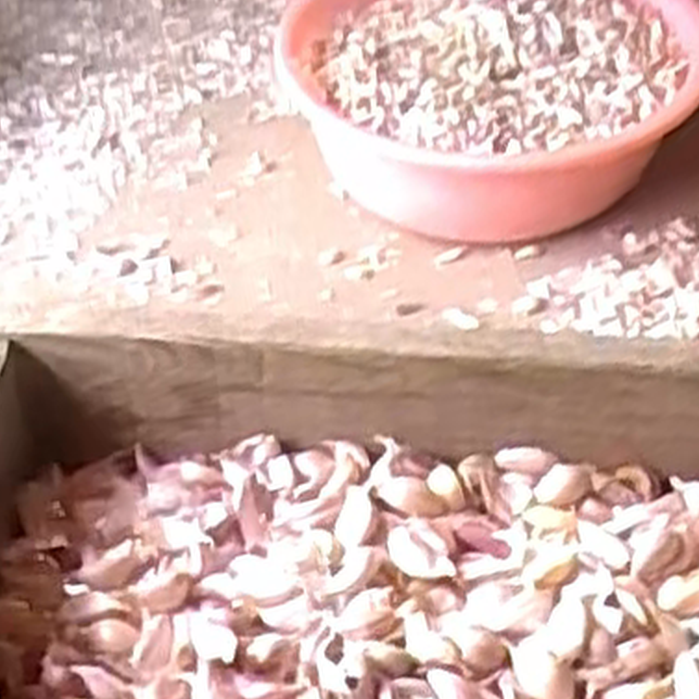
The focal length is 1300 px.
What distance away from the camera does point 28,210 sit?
115.8cm

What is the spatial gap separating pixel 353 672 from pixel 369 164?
2.399 ft

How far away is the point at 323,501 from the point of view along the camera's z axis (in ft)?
1.58

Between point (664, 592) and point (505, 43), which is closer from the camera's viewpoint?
point (664, 592)

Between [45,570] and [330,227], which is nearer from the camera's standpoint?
[45,570]

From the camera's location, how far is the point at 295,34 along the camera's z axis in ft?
3.77

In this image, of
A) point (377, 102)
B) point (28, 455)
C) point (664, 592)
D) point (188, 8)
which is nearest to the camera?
point (664, 592)

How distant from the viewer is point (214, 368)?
48.3cm

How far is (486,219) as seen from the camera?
1109 mm

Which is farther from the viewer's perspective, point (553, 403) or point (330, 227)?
point (330, 227)

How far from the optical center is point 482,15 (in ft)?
3.88

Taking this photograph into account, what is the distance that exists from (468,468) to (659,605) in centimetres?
8.9

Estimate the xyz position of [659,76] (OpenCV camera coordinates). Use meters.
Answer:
(0.256, -0.225, 1.135)

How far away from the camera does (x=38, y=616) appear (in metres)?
0.46

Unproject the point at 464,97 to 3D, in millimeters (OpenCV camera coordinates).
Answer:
(91, -203, 1087)

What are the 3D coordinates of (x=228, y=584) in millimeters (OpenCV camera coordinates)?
(-42, 83, 450)

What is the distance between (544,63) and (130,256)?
1.291 feet

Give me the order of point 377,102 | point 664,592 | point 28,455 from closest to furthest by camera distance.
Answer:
1. point 664,592
2. point 28,455
3. point 377,102

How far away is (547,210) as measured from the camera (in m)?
1.11

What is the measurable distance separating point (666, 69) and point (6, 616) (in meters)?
0.85

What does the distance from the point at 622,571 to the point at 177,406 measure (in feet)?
0.58

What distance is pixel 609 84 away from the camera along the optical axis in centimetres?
113.0

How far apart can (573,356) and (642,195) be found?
3.020ft
